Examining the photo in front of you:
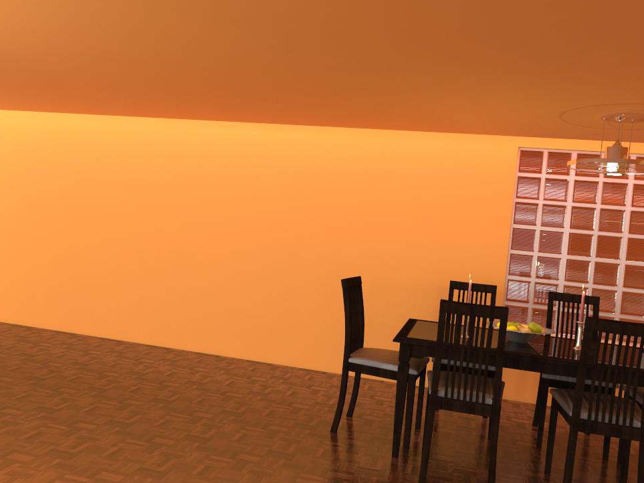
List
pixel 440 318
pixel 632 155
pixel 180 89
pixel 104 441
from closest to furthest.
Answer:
pixel 440 318 → pixel 104 441 → pixel 180 89 → pixel 632 155

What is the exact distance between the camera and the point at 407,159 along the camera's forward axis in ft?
13.7

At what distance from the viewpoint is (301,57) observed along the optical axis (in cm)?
231

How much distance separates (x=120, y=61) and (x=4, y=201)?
2.99 meters

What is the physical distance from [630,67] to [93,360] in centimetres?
360

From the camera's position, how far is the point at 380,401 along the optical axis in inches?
146

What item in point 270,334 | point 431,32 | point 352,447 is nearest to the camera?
point 431,32

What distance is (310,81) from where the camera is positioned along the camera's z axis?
271 cm

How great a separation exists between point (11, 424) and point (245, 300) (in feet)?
6.40

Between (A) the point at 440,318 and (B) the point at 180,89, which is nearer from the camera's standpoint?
(A) the point at 440,318

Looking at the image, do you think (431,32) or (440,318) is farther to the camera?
(440,318)

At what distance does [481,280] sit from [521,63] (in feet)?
7.15

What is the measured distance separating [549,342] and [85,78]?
2762 mm

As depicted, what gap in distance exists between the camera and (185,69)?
270 centimetres

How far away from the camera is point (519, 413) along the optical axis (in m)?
3.74

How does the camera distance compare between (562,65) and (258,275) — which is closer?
(562,65)

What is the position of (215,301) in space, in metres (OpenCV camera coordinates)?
(-0.81, 0.46, 4.55)

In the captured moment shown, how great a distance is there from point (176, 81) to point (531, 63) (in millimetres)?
1700

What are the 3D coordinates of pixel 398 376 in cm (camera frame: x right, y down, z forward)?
(36, 64, 280)

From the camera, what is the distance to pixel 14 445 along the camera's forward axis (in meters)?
2.57

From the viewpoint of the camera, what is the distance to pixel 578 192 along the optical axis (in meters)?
3.93

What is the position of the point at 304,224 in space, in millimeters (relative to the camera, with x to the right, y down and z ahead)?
(-128, -126, 4375)

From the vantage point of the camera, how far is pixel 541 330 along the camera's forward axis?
294 centimetres
